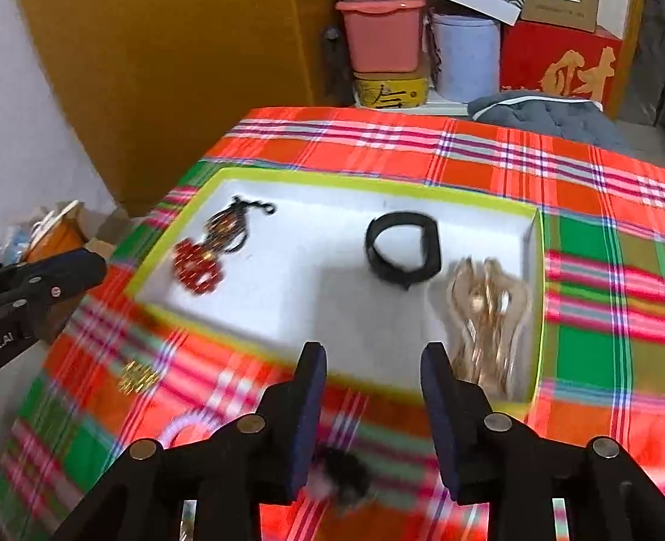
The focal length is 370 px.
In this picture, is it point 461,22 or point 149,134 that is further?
point 149,134

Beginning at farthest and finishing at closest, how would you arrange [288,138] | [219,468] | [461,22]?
[461,22] → [288,138] → [219,468]

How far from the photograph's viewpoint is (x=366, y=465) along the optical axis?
17.8 centimetres

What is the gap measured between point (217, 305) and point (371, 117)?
10.83 inches

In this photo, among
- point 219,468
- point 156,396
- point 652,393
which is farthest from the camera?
point 156,396

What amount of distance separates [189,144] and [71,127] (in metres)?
0.478

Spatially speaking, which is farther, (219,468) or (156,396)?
(156,396)

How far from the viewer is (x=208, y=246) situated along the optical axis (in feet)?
0.959

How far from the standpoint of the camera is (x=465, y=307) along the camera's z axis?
0.180 metres

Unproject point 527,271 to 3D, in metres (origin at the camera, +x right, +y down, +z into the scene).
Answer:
(0.137, 0.001, 0.232)

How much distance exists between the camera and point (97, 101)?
2.611 ft

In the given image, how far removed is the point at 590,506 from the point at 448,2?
1.022m

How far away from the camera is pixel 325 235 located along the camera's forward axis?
29.0 cm

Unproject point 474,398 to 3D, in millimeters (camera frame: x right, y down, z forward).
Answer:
(37, 34, 87)

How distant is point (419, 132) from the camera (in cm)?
36.2

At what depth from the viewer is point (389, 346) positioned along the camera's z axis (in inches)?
8.77

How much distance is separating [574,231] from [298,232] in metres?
0.231

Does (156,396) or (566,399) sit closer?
(566,399)

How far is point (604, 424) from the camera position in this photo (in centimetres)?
16.0

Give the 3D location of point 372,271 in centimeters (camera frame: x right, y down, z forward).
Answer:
(2.8, 0.1, 25.9)

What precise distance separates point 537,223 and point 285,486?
0.235 metres

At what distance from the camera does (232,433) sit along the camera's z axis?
78mm

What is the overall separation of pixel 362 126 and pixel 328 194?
13.4 centimetres
